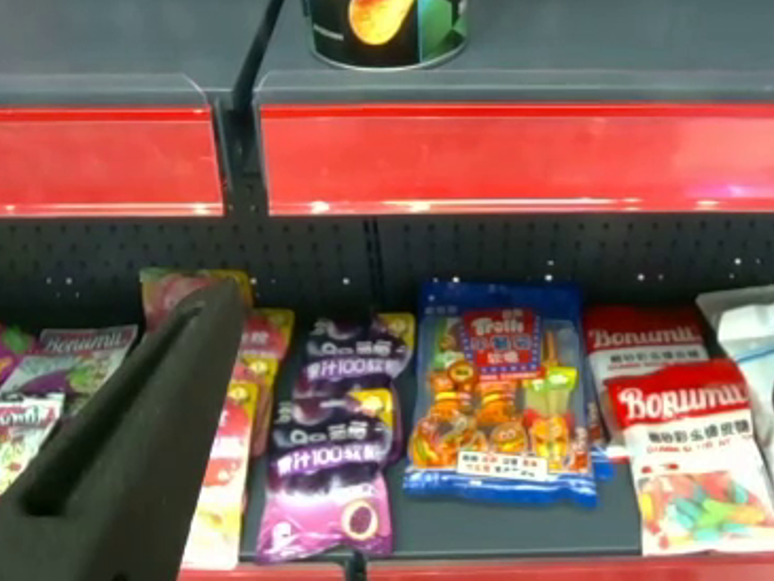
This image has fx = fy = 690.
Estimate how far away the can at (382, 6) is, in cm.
26.1
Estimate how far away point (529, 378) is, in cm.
62.9
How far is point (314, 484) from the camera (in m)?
0.573
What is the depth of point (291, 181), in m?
0.257
